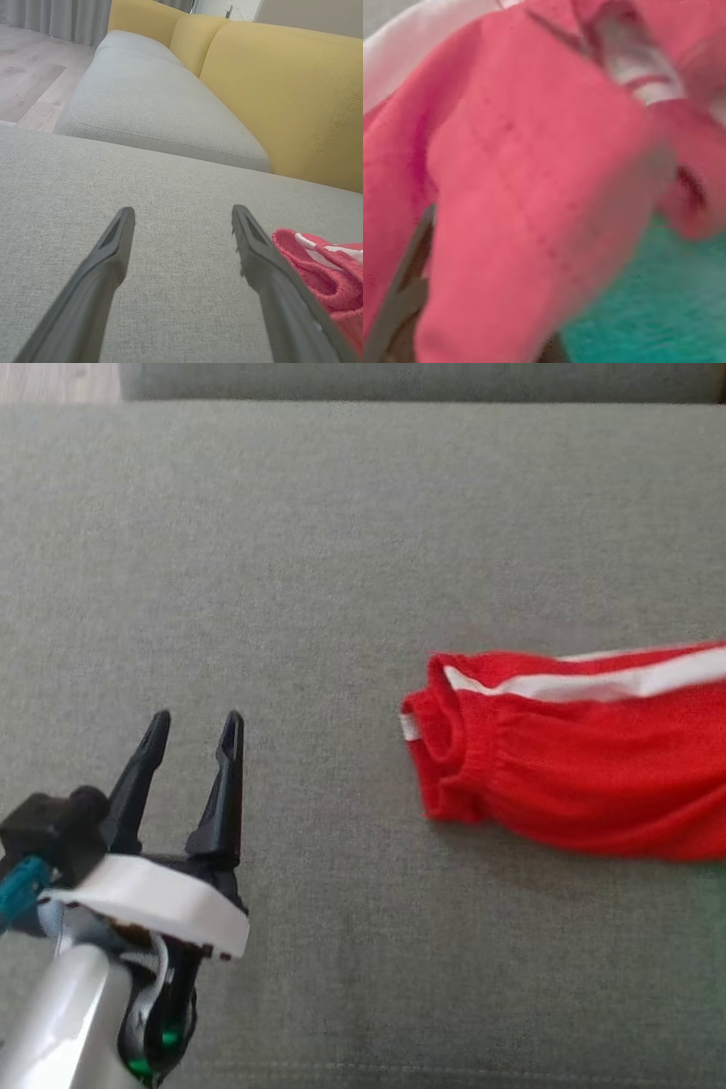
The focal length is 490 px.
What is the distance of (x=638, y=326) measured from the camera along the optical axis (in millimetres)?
111

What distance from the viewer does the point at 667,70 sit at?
0.425 ft

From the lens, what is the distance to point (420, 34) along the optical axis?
143mm

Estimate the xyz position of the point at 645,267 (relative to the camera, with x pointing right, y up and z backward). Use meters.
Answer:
(0.023, -0.020, -0.117)

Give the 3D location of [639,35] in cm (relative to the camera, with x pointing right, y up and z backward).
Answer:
(2.5, 3.9, -13.6)

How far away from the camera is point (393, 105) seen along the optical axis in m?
0.120

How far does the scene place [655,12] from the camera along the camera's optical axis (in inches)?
4.66

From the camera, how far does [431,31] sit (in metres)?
0.143

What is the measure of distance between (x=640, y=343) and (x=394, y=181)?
0.214ft

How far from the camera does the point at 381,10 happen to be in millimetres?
212

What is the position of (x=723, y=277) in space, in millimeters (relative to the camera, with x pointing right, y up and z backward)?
(38, -21, -113)

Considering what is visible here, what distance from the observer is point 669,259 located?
117 millimetres

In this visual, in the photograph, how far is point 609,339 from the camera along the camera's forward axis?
0.110 m
